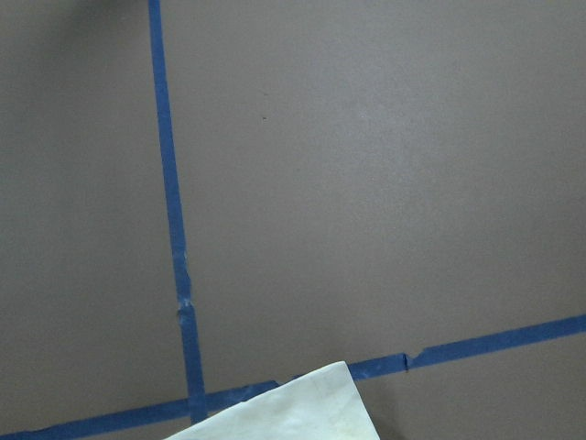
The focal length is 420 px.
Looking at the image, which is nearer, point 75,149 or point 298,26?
point 75,149

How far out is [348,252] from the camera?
0.907 ft

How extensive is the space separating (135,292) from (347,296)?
13.7 centimetres

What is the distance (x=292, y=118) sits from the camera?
12.38 inches

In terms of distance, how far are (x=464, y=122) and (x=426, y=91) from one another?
0.037 m

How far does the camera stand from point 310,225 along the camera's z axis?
0.933 ft

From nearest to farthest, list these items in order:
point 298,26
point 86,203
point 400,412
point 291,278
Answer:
point 400,412 → point 291,278 → point 86,203 → point 298,26

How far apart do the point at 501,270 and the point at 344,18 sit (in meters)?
0.229

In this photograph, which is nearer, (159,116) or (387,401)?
(387,401)

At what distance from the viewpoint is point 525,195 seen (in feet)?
0.933

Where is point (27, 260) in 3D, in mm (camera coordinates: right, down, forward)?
(-180, 28, 286)

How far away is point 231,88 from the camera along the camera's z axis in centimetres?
32.7

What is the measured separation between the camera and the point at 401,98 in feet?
1.037

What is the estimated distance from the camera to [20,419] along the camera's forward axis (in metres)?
0.251

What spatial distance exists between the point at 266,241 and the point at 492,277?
0.476 ft

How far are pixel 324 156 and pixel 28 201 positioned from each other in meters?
0.214

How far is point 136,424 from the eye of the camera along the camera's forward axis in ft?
0.809

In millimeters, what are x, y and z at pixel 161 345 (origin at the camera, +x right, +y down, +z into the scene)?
(-82, 78, 262)

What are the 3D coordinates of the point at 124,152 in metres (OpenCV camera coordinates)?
(-0.125, -0.049, 0.312)

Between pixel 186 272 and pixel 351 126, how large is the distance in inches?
6.12

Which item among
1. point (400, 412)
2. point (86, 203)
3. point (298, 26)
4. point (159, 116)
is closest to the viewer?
point (400, 412)

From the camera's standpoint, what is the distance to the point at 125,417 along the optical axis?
0.814 ft

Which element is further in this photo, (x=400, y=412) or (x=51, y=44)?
(x=51, y=44)
